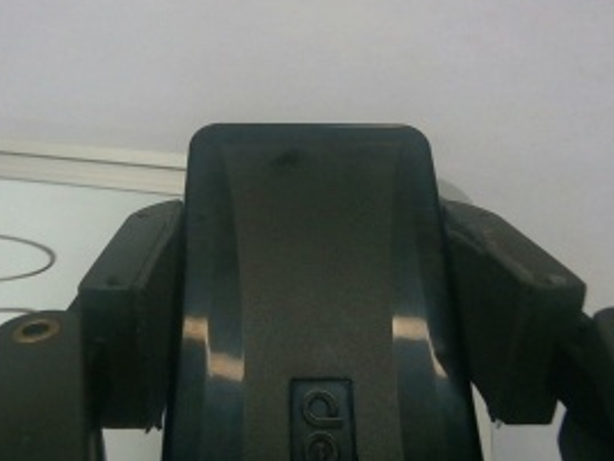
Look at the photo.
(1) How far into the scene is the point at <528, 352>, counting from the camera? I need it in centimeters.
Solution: 7.3
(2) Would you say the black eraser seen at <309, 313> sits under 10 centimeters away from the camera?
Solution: Yes
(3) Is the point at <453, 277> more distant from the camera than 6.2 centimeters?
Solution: Yes
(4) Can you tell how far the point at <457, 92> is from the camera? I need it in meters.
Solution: 0.218
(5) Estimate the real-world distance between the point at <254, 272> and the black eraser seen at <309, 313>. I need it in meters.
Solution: 0.011
